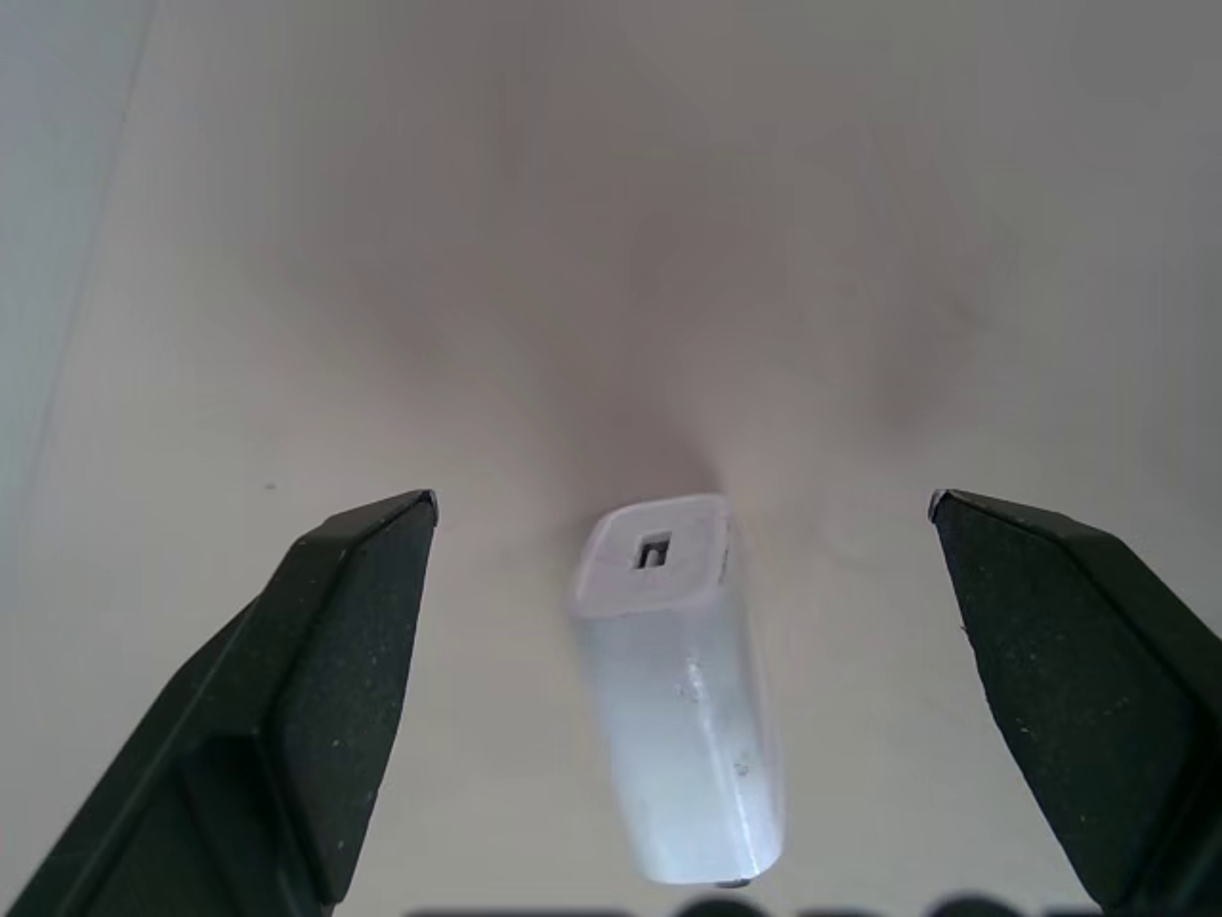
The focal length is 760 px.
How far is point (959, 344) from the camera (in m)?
0.117
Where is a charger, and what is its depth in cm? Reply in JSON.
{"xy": [678, 690], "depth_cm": 10.1}
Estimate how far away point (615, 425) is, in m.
0.133
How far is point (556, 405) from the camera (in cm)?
13.4
